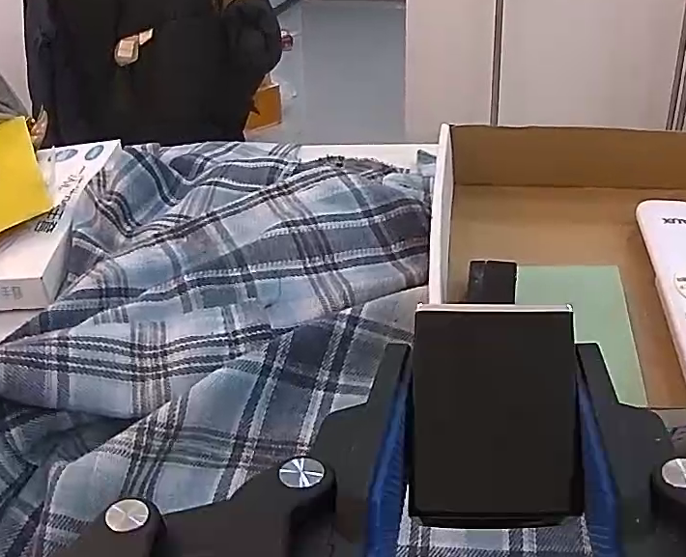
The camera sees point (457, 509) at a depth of 9.1 centimeters.
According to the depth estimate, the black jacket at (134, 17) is 123.6 centimeters from the camera.
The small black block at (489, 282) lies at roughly 21.7 centimeters from the camera.
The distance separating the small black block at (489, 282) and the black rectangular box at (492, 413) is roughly 12.7 centimeters.
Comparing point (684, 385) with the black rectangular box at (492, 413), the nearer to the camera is the black rectangular box at (492, 413).
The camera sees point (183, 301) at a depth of 26.4 centimeters.
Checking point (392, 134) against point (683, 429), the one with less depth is point (683, 429).
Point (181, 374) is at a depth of 22.9 centimeters.
